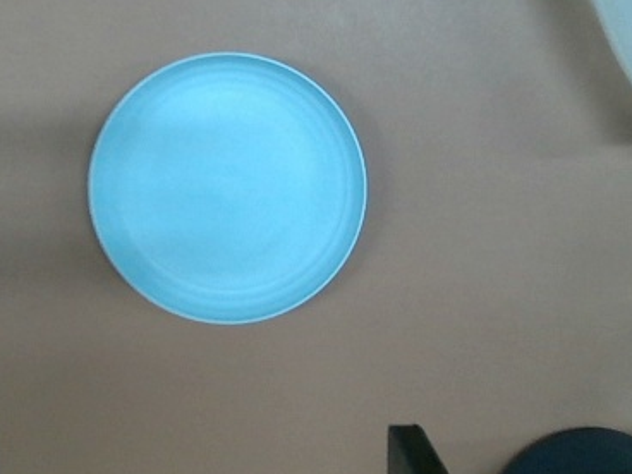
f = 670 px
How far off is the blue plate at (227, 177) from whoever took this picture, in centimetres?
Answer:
49.3 centimeters.
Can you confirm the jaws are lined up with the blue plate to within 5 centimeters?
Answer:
Yep.
